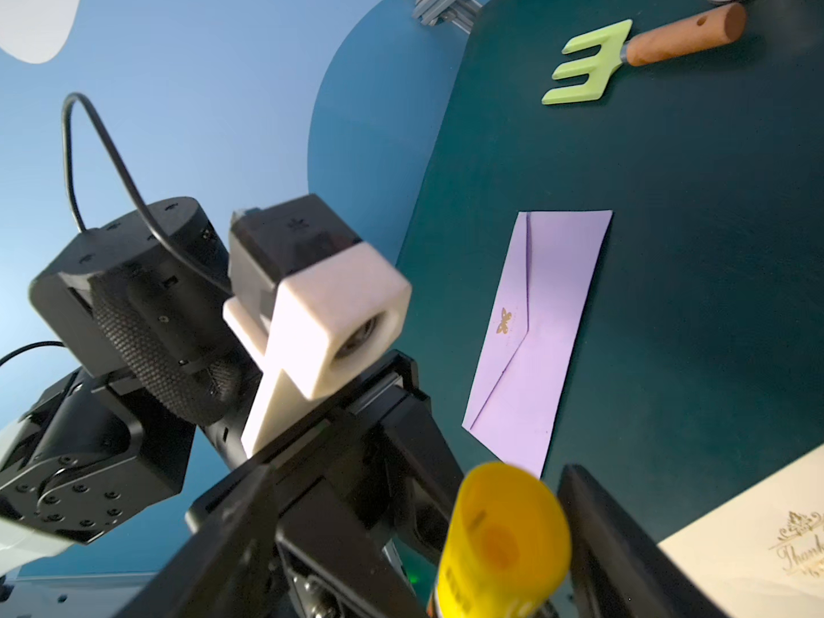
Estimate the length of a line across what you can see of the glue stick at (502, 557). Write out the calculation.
Real size ~ 2.5 cm
Edge pixels: (446, 542), (566, 574)
Size in the image = sqrt((566 - 446)**2 + (574 - 542)**2) = 124 px
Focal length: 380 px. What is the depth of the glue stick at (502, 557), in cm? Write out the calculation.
Distance = focal length * real size / size in the image = 380 * 2.5 / 124 = 7.7 cm
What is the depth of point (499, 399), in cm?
36.6
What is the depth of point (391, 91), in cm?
63.8
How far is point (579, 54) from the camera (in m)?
0.40
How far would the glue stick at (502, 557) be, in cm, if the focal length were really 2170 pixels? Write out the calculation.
Distance = focal length * real size / size in the image = 2170 * 2.5 / 124 = 43.8 cm
